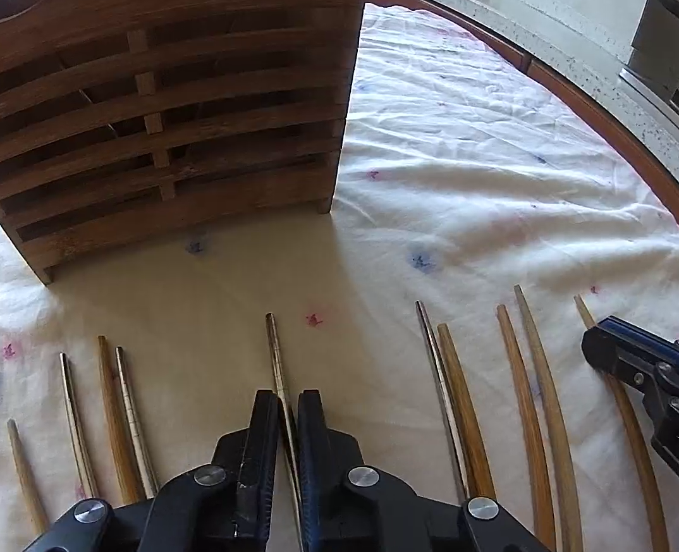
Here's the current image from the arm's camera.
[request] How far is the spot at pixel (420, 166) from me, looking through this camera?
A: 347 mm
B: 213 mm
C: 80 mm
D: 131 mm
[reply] B
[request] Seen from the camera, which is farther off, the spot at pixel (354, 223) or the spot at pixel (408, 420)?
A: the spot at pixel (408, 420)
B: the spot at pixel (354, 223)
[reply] B
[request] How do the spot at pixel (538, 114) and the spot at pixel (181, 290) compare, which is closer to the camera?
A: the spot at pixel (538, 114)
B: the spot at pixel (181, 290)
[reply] B
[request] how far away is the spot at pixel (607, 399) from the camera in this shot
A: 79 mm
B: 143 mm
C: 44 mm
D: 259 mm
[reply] B
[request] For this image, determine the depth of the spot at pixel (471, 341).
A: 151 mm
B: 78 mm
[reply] A
